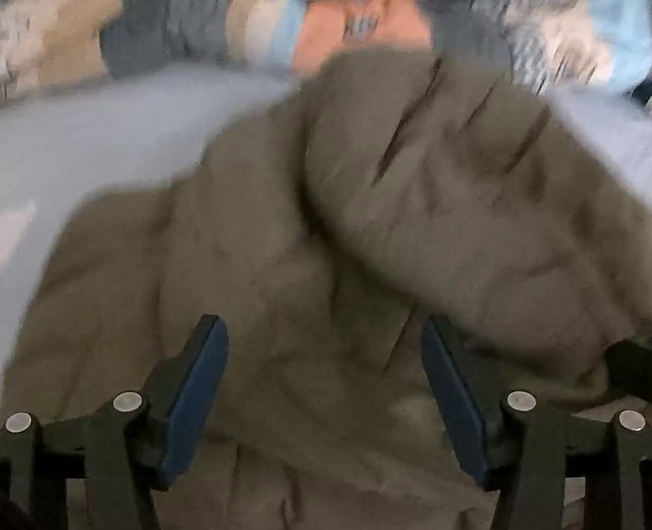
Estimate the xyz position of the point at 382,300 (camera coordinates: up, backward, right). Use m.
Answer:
(-0.013, -0.138, 0.020)

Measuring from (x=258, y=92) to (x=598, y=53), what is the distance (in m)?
0.503

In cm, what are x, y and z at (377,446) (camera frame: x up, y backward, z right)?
(-6.0, -12.1, 1.7)

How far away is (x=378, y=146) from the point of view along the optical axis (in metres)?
0.136

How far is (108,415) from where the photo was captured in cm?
6.8

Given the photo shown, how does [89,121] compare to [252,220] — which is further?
[89,121]

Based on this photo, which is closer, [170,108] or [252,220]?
[252,220]

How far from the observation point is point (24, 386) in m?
0.134

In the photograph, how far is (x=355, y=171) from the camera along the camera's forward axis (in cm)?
13.3

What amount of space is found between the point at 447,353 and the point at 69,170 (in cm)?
39.3

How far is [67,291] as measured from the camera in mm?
162

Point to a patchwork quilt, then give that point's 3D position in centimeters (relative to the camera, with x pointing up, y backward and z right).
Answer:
(225, 13), at (30.9, -41.0, -12.7)

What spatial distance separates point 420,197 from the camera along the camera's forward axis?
0.135 m

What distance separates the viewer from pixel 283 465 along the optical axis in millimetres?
127

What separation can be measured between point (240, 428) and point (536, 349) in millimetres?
105

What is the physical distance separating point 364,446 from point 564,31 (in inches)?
23.63

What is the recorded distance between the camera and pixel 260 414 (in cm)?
12.8

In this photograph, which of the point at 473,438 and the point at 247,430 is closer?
the point at 473,438
